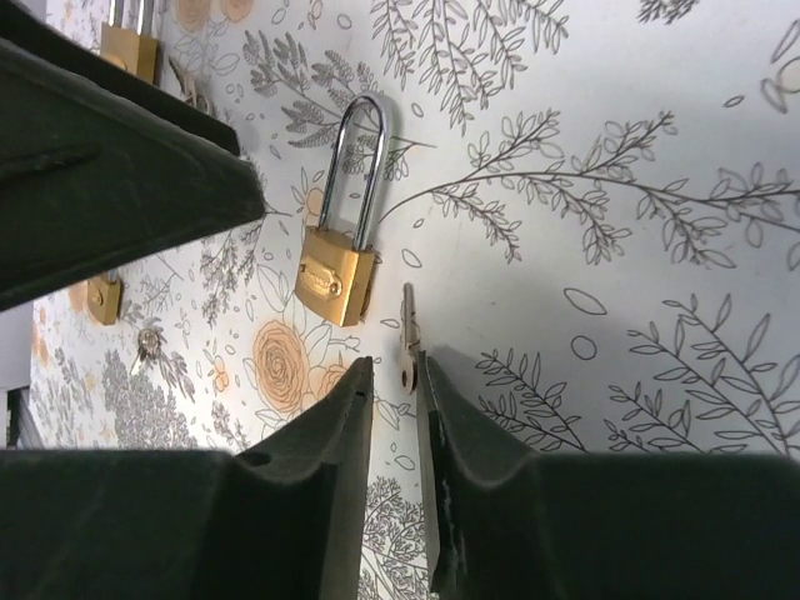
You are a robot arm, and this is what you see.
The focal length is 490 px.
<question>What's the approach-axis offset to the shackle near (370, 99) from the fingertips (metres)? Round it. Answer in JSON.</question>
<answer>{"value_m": 0.07}</answer>
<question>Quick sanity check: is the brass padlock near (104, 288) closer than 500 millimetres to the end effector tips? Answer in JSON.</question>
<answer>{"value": true}</answer>
